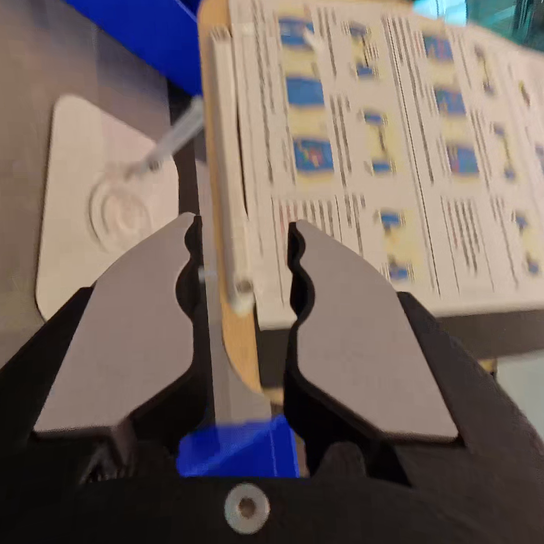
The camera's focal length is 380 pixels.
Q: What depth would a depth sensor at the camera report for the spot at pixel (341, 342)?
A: about 8.2cm
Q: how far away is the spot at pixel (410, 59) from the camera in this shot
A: about 34.3cm
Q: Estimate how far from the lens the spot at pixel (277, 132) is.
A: about 29.3cm
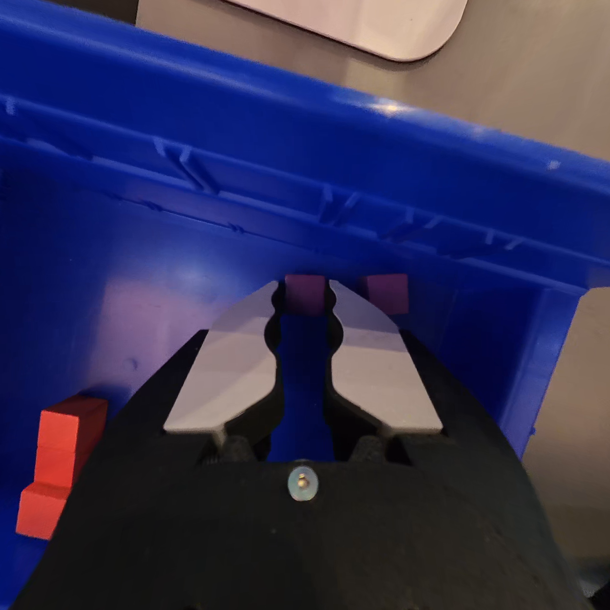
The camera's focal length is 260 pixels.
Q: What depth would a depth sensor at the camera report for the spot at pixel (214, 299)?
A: about 14.8cm
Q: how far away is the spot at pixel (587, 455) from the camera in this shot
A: about 15.9cm
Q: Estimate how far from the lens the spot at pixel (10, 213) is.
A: about 14.2cm
